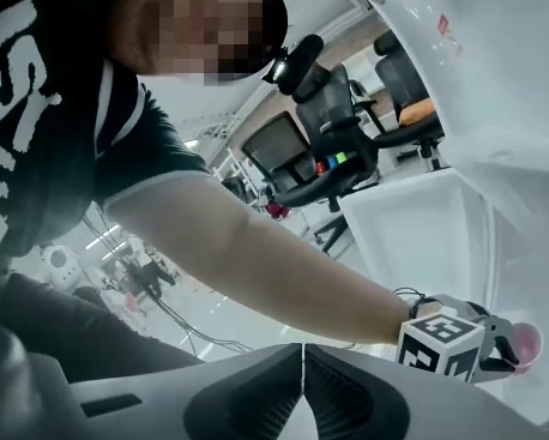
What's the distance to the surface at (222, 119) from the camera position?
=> About 3.95 meters
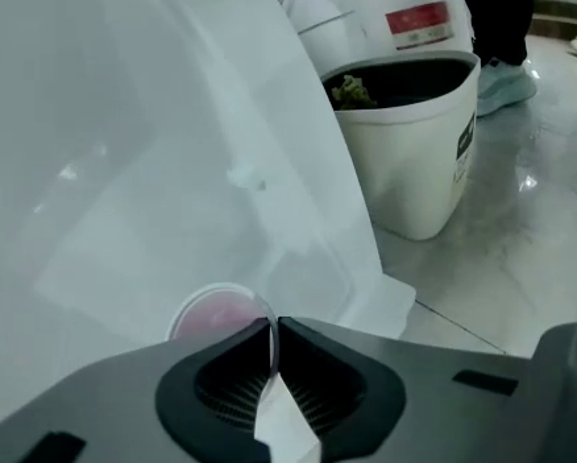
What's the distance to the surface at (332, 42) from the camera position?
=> About 0.38 meters
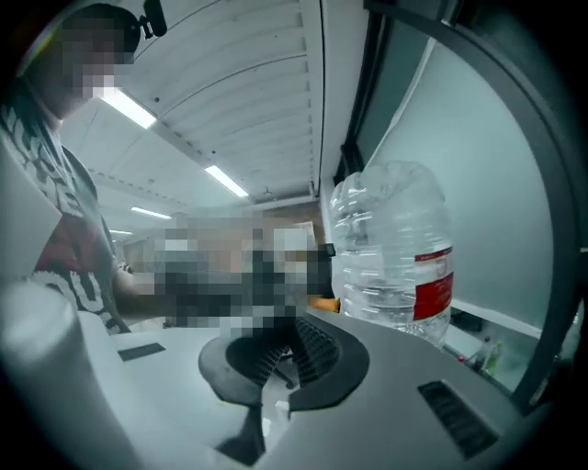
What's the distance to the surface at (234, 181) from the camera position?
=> About 2.15 meters
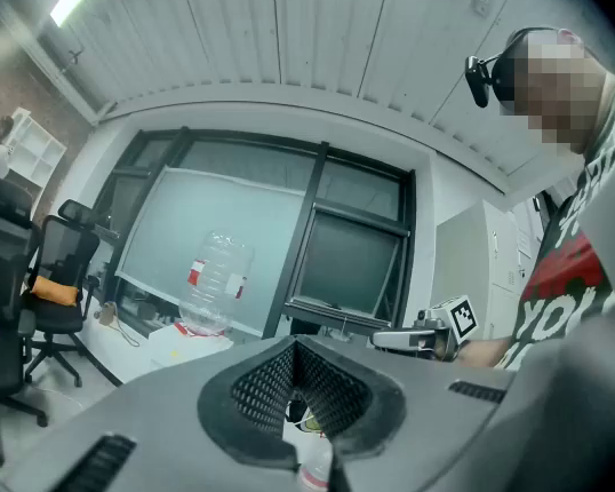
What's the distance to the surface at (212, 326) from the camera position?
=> About 0.61 meters
